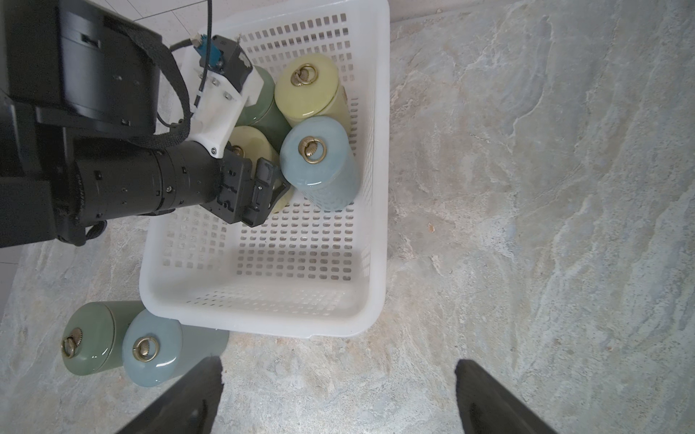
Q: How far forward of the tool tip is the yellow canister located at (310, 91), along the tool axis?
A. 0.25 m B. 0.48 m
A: A
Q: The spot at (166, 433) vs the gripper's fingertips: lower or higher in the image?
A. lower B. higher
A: A
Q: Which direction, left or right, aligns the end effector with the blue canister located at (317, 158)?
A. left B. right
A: A
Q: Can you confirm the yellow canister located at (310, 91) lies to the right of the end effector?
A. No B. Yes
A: A
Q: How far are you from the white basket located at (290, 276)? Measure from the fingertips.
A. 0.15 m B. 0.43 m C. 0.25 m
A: C
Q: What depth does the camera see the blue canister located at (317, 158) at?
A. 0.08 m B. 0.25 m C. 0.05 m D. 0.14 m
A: B
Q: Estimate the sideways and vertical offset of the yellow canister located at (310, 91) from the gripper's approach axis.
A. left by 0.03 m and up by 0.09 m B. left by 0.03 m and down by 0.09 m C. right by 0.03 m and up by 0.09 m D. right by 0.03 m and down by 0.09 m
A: A
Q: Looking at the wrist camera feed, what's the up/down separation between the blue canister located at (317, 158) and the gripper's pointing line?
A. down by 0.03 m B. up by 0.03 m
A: B
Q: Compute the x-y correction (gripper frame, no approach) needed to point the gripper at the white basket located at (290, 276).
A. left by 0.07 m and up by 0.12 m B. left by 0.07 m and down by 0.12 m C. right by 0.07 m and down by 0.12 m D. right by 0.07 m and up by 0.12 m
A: B
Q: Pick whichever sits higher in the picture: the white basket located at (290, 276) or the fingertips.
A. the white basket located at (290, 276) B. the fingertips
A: A
